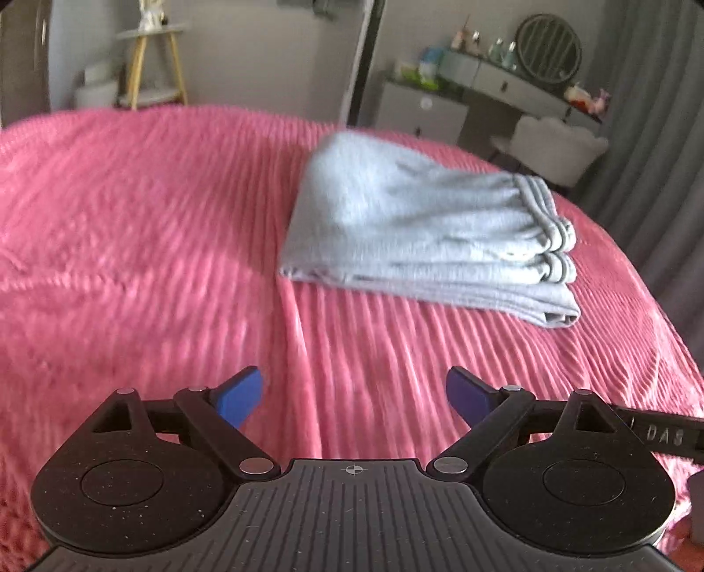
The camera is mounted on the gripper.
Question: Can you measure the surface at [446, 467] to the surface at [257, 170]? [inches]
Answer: 17.2 in

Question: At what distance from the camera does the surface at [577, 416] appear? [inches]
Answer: 2.8 in

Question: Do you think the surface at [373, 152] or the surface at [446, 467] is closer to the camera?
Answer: The surface at [446, 467]

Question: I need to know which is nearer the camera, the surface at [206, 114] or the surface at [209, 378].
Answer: The surface at [209, 378]

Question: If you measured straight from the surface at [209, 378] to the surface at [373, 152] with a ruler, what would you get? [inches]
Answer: 12.3 in

